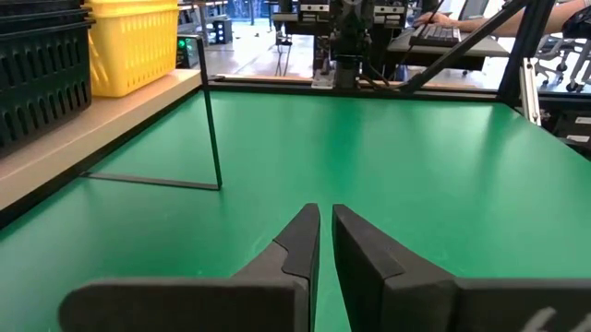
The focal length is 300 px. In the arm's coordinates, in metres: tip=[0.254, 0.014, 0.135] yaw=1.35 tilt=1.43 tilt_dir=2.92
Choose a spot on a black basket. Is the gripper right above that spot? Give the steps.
Black basket: pixel (43, 53)
Spot straight below the gripper: below the picture
Offset right in the picture: about -0.150 m
Offset up in the picture: about 0.083 m
Picture right, in the arm's axes = (cos(yaw), sin(yaw)) = (cos(1.35), sin(1.35)) = (0.219, 0.976)
Picture up, in the arm's axes = (-sin(yaw), cos(yaw)) = (-0.976, 0.219)
Move = offset right * picture right + offset up * picture up = -0.150 * (0.219, 0.976) + 0.083 * (-0.976, 0.219) = (-0.114, -0.128) m
Target = tip + move = (0.254, 0.014) + (-0.114, -0.128) = (0.140, -0.114) m
Distance to move = sqrt((-0.114)^2 + (-0.128)^2) = 0.171 m
Lined up (within 0.02 m)? 0.171 >= 0.02, so no
